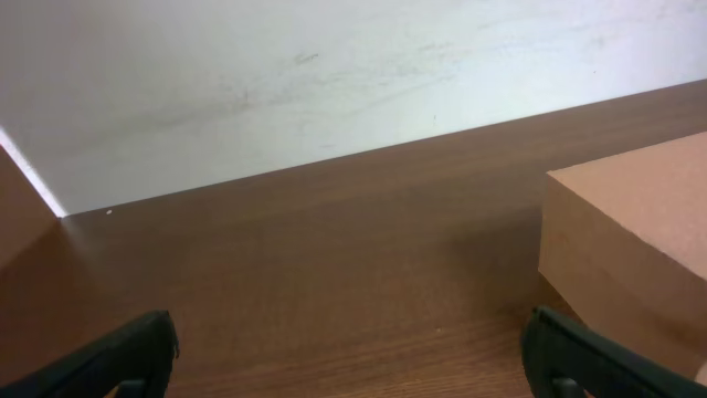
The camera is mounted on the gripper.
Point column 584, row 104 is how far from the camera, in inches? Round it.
The depth is 24 inches.
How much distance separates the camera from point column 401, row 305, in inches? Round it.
The camera is 12 inches from point column 401, row 305.
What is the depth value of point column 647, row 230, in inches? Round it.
Depth: 8 inches.
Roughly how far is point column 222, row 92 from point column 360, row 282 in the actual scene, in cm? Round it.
Approximately 40 centimetres.
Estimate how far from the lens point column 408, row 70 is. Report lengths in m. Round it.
Its depth is about 0.56 metres.
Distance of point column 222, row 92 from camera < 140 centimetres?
Yep
